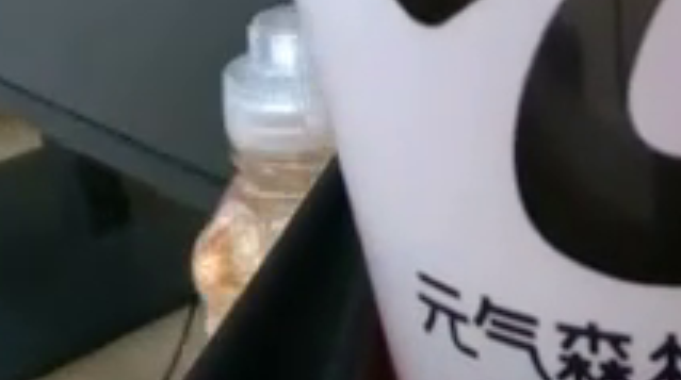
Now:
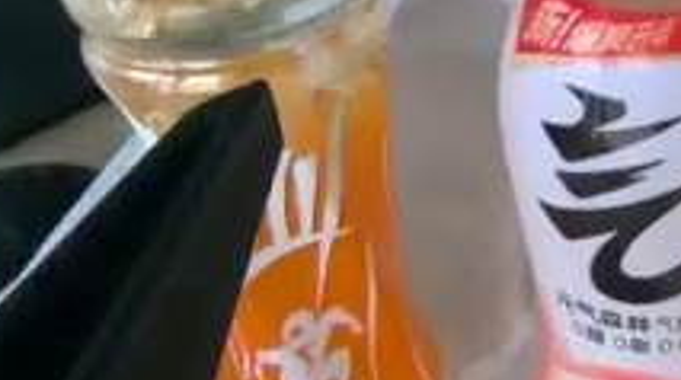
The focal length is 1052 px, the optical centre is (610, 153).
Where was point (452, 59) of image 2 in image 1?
hidden
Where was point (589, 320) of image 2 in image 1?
out of view
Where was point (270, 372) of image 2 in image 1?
out of view
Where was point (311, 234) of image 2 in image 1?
out of view
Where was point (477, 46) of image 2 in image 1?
hidden
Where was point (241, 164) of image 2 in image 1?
on the gripper
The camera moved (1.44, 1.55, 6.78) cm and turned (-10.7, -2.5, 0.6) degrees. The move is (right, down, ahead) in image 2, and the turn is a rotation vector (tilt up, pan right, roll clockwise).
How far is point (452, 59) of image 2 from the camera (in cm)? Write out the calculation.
Match in image 1: hidden, so can't triangulate
Depth by eye ≈ 34.2 cm
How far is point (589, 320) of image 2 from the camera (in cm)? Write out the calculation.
Match in image 1: out of view, so can't triangulate
Depth by eye ≈ 22.1 cm
